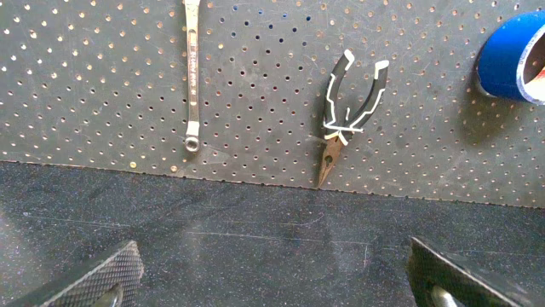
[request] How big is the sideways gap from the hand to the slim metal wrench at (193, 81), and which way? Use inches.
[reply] Left 3.9in.
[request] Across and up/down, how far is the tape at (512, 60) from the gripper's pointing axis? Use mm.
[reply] Right 233mm; up 36mm.
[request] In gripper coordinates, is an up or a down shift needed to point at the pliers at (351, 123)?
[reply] Down.
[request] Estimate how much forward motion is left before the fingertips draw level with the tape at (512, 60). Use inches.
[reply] 9.3in.
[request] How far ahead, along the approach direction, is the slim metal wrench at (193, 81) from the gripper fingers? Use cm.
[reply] 23.9cm.
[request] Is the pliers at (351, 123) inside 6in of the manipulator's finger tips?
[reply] No.
